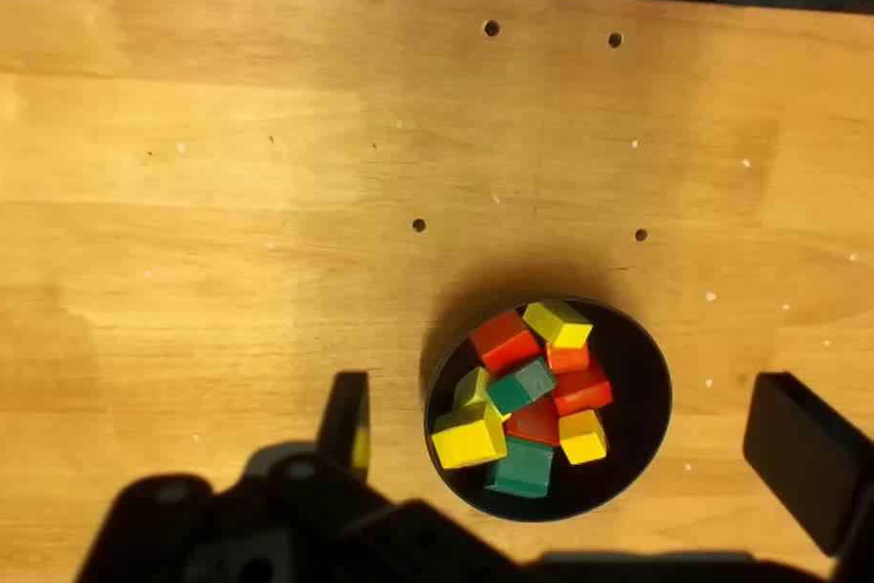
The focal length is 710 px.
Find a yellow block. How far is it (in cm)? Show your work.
Position in the image: (554, 317)
Edges: (531, 304), (584, 342)
Size in the image = sqrt((584 - 531)^2 + (342 - 304)^2) = 65 px
Real size ≈ 4.6 cm
Depth = focal length * real size / size in the image = 710 * 4.6 / 65 = 50.2 cm
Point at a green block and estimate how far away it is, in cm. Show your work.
Position in the image: (519, 473)
Edges: (515, 495), (526, 440)
Size in the image = sqrt((526 - 515)^2 + (495 - 440)^2) = 56 px
Real size ≈ 4.1 cm
Depth = focal length * real size / size in the image = 710 * 4.1 / 56 = 52.0 cm
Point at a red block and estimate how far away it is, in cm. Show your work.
Position in the image: (502, 339)
Edges: (479, 357), (528, 329)
Size in the image = sqrt((528 - 479)^2 + (357 - 329)^2) = 56 px
Real size ≈ 3.9 cm
Depth = focal length * real size / size in the image = 710 * 3.9 / 56 = 49.4 cm
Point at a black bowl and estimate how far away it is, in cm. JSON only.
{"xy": [584, 483], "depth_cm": 53.8}
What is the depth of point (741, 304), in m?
0.531
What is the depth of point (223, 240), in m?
0.477
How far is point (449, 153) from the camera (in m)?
0.470
